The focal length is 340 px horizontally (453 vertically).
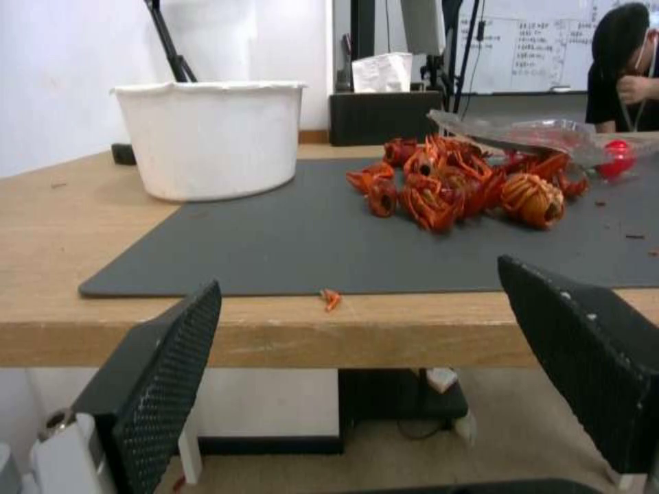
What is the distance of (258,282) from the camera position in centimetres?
21.4

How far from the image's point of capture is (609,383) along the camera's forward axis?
0.071 m

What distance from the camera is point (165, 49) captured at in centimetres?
66.0

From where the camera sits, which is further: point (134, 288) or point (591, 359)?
point (134, 288)

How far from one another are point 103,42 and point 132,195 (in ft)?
1.728

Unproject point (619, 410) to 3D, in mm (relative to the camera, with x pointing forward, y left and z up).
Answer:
(69, -61, -25)

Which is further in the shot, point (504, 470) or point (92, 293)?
point (504, 470)

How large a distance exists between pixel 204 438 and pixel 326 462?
1.349ft

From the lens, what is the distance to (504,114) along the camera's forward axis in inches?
103.92

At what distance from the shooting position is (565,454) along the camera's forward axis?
1.061m

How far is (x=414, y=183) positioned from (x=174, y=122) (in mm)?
235

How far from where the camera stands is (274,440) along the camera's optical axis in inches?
42.64

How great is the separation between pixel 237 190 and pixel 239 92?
0.080m

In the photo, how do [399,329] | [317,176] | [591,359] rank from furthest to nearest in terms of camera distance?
[317,176]
[399,329]
[591,359]

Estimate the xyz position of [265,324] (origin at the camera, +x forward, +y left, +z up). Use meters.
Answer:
(0.181, 0.034, -0.030)

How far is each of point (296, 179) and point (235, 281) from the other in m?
0.241

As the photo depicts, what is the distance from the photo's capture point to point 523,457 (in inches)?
41.55

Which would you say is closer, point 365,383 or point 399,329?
point 399,329

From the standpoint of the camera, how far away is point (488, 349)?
0.569 ft

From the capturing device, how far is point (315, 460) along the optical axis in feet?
3.493

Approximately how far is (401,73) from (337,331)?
62.0 cm

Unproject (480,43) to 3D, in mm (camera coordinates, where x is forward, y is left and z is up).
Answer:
(2386, -1094, 1121)

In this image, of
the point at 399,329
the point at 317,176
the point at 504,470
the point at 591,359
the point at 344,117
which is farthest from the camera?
the point at 504,470
